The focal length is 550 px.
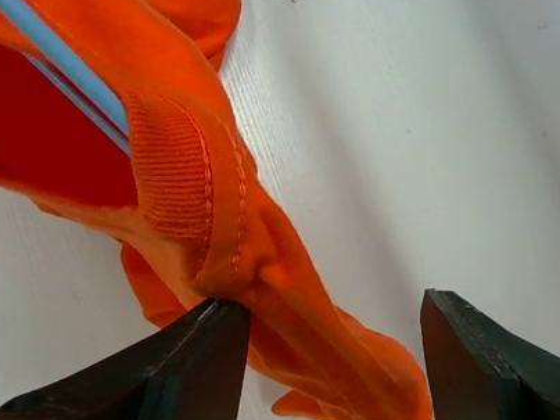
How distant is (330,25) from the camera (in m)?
0.43

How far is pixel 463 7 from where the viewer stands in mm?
457

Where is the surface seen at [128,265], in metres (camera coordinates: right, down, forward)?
(-0.093, 0.035, 0.348)

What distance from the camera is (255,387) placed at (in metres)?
0.36

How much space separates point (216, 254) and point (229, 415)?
0.133 ft

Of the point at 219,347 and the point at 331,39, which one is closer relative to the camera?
the point at 219,347

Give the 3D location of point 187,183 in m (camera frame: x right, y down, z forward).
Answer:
(-0.018, -0.005, 0.111)

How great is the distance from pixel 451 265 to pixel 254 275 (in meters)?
0.32

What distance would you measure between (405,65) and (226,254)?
360mm

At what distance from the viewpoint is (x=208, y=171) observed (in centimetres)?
11.0

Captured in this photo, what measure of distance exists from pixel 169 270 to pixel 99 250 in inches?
9.70

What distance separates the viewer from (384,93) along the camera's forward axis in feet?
1.40

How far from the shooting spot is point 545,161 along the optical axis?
17.59 inches

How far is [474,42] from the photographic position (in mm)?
453

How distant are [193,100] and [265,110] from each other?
0.29 m

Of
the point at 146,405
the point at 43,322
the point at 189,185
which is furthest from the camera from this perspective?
the point at 43,322

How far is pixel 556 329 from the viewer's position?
420 mm

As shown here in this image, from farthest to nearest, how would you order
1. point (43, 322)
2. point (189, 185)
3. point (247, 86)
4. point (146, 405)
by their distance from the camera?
1. point (247, 86)
2. point (43, 322)
3. point (189, 185)
4. point (146, 405)

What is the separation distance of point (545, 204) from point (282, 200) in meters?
0.23

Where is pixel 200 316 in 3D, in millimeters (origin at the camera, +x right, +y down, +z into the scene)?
(-17, 23, 119)

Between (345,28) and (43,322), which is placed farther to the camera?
(345,28)

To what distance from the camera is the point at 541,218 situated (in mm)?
436

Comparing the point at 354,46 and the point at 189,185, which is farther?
the point at 354,46
